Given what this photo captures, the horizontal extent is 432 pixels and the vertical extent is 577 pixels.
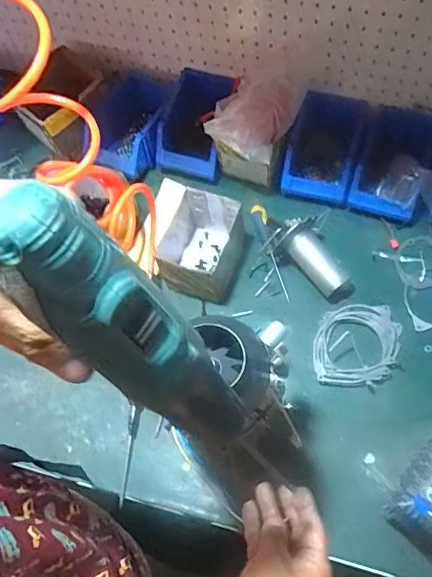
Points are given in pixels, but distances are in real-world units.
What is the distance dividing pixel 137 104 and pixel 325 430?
69.4 cm

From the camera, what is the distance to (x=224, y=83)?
3.019 feet

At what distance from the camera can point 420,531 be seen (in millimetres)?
576

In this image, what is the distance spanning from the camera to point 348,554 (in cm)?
59.3

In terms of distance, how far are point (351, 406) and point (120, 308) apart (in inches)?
22.91

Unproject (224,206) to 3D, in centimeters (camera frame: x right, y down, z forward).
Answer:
(1.7, -12.8, 80.6)

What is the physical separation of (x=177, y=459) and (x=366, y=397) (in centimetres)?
31.2

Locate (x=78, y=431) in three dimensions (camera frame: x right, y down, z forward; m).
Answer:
(-0.217, 0.229, 0.742)

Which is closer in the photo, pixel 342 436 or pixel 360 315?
pixel 342 436

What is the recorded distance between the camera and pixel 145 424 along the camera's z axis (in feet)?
2.393

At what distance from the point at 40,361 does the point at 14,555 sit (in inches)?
4.72

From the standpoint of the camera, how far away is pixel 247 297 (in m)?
0.826

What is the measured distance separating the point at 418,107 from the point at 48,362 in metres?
0.812

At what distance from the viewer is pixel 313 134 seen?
0.904 meters

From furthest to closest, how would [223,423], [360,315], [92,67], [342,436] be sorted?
[92,67]
[360,315]
[342,436]
[223,423]

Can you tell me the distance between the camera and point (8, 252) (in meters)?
0.191

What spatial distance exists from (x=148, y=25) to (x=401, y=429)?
82.2 cm

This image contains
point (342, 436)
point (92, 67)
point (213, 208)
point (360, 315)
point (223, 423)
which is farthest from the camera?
point (92, 67)

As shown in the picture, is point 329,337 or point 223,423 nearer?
point 223,423

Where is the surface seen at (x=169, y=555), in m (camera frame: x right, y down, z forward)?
(-0.073, 0.411, 0.678)

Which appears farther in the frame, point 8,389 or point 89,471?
point 8,389

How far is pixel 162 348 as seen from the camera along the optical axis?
22.8cm

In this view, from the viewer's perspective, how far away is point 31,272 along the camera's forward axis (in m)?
0.192
